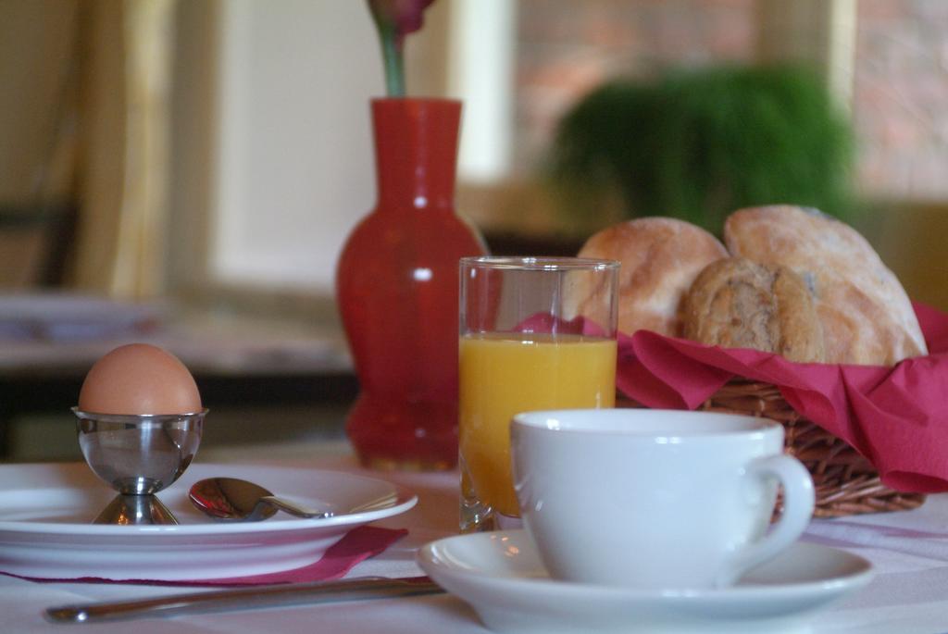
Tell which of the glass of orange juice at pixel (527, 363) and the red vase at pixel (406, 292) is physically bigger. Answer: The red vase.
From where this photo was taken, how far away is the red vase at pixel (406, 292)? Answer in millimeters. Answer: ~1007 mm.
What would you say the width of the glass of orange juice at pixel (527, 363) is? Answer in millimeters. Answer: ~66 mm.
